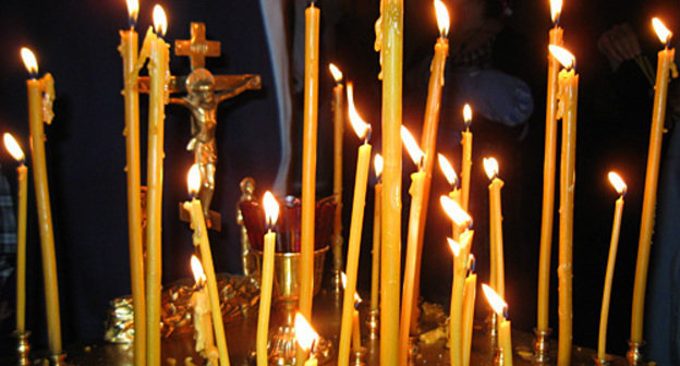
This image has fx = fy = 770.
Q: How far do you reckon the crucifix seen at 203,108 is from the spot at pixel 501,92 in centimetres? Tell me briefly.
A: It's about 25.5 centimeters.
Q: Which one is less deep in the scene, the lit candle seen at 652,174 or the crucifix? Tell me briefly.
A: The lit candle is closest.
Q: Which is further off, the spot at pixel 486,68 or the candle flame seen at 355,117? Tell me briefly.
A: The spot at pixel 486,68 lies farther out.
